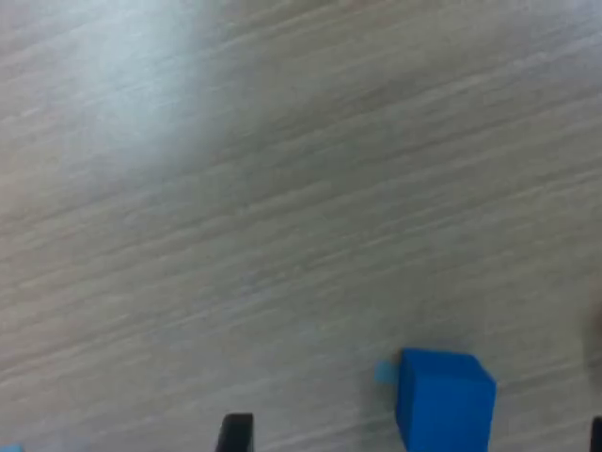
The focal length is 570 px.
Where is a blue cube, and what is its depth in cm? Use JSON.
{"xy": [446, 391], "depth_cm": 17.7}
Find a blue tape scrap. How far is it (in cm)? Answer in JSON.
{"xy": [386, 372], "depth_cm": 20.5}
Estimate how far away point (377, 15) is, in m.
0.189
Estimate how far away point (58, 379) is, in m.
0.211
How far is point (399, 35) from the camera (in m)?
0.189
